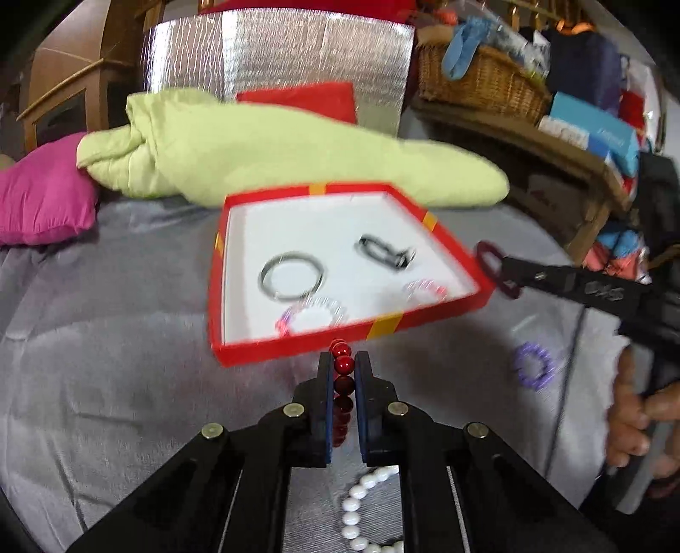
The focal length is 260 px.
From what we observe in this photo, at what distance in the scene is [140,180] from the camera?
294 millimetres

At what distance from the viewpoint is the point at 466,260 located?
269 mm

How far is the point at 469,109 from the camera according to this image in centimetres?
57.5

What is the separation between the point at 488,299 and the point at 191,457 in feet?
0.911

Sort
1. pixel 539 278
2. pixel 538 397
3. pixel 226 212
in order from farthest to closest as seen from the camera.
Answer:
pixel 226 212
pixel 538 397
pixel 539 278

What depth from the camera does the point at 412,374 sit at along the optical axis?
0.623ft

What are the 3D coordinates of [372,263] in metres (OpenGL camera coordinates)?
(0.036, 0.030, -0.282)

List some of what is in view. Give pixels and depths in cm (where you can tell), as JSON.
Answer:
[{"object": "pink cushion", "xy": [42, 190]}, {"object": "red bead bracelet", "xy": [342, 366]}, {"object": "white bead bracelet", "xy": [361, 503]}, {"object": "wicker basket", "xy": [480, 81]}, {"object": "green pillow", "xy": [276, 153], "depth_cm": 33.9}, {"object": "black hair tie", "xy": [384, 251]}]

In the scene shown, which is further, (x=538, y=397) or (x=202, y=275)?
(x=202, y=275)

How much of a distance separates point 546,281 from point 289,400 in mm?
194

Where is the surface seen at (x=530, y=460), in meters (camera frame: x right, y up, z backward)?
(0.151, -0.133, -0.130)

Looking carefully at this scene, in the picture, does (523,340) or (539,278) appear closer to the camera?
(539,278)

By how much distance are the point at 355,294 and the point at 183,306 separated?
0.170 metres

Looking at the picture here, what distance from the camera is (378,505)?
0.117m

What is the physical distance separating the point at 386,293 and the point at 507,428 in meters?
0.168

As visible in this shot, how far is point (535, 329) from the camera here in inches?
9.27

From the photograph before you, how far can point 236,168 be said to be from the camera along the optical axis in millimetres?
329

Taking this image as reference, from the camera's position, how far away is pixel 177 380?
0.540 feet
